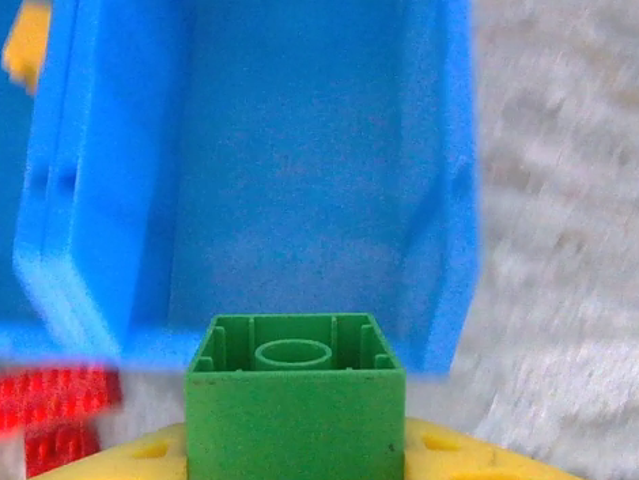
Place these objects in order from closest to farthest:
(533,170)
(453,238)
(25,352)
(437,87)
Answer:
(453,238) → (437,87) → (25,352) → (533,170)

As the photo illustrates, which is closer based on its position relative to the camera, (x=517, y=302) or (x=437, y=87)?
(x=437, y=87)

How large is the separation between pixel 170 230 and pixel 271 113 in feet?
0.293

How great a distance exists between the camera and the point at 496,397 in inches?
10.81

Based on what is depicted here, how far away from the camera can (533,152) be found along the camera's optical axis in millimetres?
302

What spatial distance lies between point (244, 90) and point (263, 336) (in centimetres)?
24.1

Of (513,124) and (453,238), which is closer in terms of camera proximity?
(453,238)

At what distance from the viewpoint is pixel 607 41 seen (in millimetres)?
315

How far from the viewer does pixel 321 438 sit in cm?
7.2

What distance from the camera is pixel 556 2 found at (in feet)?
1.056

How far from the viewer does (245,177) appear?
0.986 feet

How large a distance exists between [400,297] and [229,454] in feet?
0.715

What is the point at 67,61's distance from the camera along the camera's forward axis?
0.650 feet

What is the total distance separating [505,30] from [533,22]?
1.7cm

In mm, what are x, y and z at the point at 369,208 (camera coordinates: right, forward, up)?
(27, 295, 17)

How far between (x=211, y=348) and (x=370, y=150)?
0.754ft

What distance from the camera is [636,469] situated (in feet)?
0.871

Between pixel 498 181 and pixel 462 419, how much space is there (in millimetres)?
129

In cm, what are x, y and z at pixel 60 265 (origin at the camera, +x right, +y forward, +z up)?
(-9.2, 18.3, -0.9)

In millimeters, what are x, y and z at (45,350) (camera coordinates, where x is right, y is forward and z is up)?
(-123, 230, -50)

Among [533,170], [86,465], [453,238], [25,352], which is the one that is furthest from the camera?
[533,170]

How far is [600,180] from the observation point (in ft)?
0.977
